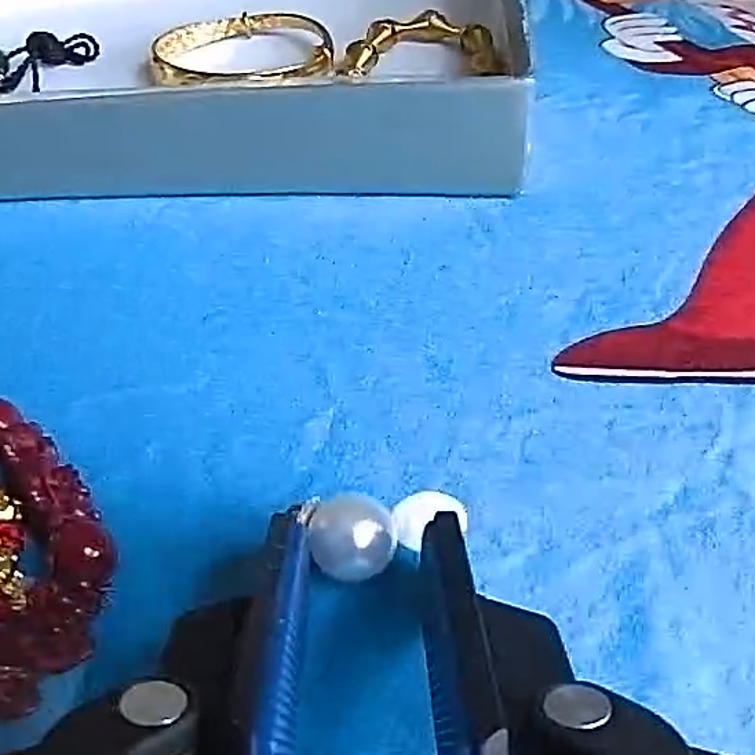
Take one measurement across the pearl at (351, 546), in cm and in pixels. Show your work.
True span ≈ 1.4 cm
Endpoints: (351, 493), (351, 582)
Span in pixels = 582 - 493 = 89 px
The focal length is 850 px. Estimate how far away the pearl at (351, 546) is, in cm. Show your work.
Distance = focal length * true span / span in pixels = 850 * 1.4 / 89 = 13.4 cm
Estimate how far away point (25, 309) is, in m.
0.189
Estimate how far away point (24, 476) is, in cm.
14.0
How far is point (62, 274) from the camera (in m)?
0.198
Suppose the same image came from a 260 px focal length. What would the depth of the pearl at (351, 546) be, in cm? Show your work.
Distance = focal length * true span / span in pixels = 260 * 1.4 / 89 = 4.1 cm
